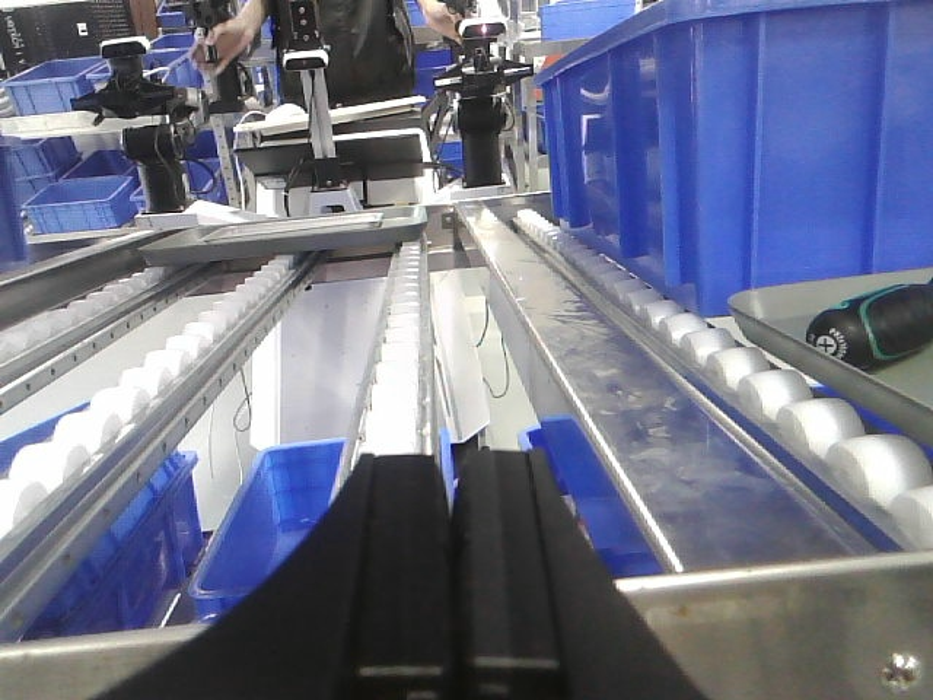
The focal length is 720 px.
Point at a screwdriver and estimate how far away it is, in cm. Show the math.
Location: (879, 327)
Endpoints: (863, 294), (885, 362)
Apparent size = sqrt((885 - 863)^2 + (362 - 294)^2) = 71 px
True size ≈ 2.9 cm
Depth = focal length * true size / apparent size = 720 * 2.9 / 71 = 29.4 cm
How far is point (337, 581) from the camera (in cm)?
7.9
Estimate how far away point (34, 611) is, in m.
0.264
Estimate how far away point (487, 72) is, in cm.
122.0
